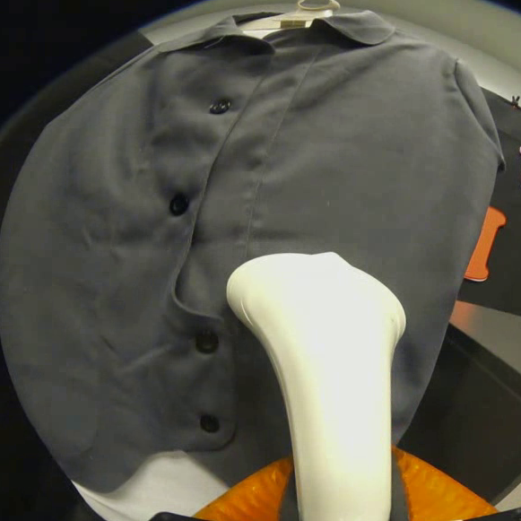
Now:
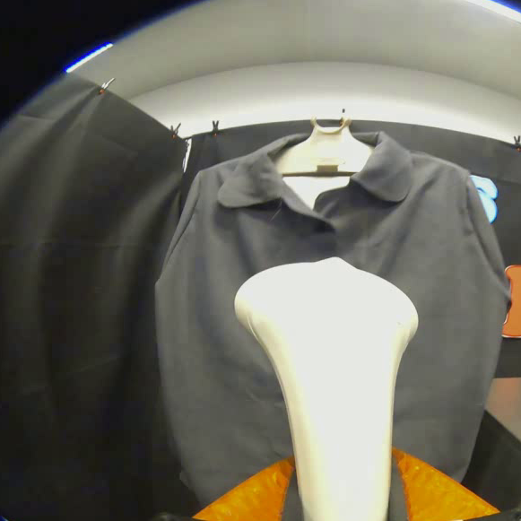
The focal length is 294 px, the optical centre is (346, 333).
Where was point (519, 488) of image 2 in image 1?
[502, 452]
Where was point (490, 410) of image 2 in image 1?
[458, 326]
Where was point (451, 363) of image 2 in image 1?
[406, 222]
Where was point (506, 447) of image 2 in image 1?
[483, 375]
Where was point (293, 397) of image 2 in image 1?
moved
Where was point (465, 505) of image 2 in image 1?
on the gripper
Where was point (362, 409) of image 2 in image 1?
moved
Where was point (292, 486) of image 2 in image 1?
on the gripper
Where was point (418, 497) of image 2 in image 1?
on the gripper
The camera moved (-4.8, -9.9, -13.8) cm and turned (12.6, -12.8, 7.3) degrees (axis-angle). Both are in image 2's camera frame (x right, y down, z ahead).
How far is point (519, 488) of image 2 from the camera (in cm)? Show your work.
Match in image 1: (502, 452)
Lens distortion: too large to triangulate
Estimated depth ≈ 25.9 cm
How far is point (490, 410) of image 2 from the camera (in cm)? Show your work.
Match in image 1: (458, 326)
Lens distortion: too large to triangulate
Estimated depth ≈ 37.9 cm
